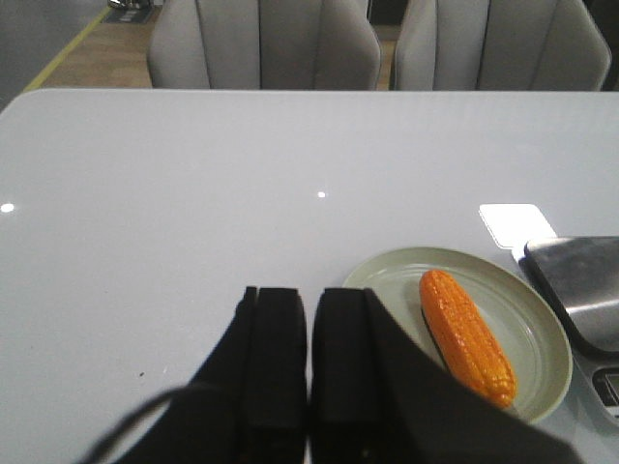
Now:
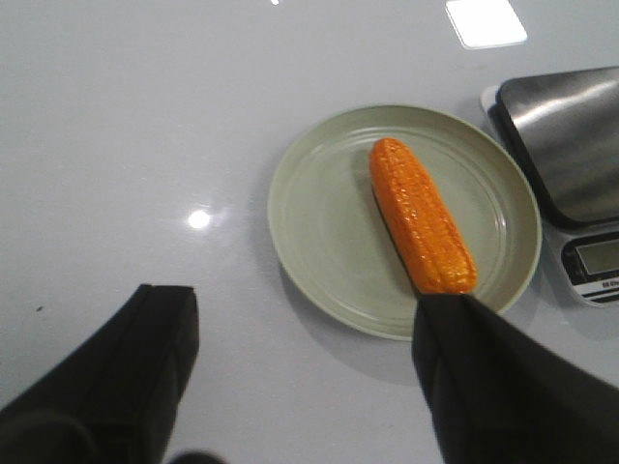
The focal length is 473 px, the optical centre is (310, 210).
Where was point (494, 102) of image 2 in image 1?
[523, 255]
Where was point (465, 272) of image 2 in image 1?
[506, 376]
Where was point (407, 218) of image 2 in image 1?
[453, 330]
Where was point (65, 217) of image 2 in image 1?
[167, 308]
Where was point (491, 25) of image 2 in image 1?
[518, 204]
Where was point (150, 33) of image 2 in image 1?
[247, 187]
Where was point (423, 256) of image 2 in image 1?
[467, 360]
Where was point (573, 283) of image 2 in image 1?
[605, 404]
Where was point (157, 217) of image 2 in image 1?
hidden
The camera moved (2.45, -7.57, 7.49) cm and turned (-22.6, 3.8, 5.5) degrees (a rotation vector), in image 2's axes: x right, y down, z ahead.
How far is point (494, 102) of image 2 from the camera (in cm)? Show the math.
Same point in image 1: (523, 255)
Lens distortion: small
Corrected for the turn = (523, 255) rotated by (22.6, -3.8, -5.5) degrees = (490, 45)
Parallax in y = 45 - 102 = -57 px
Pixels from centre = 45 - 210 = -165 px
Depth = (focal length × move down - pixels from centre × move ahead) / parallax = (473 × (-7.57) - (-165) × 7.49) / (-57) = (-3580.61 - (-1235.85)) / (-57) = -2344.76 / (-57) = 41.1 cm
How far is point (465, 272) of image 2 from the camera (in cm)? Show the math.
Same point in image 1: (506, 376)
Lens distortion: small
Corrected for the turn = (506, 376) rotated by (22.6, -3.8, -5.5) degrees = (467, 165)
Parallax in y = 165 - 272 = -107 px
Pixels from centre = 165 - 210 = -45 px
Depth = (focal length × move down - pixels from centre × move ahead) / parallax = (473 × (-7.57) - (-45) × 7.49) / (-107) = (-3580.61 - (-337.05)) / (-107) = -3243.56 / (-107) = 30.3 cm
